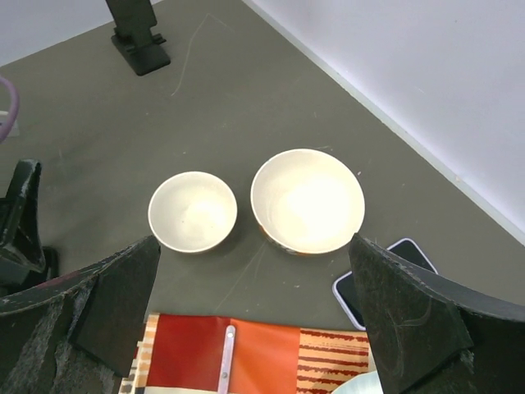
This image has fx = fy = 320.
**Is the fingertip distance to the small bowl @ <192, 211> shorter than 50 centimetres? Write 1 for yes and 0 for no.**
1

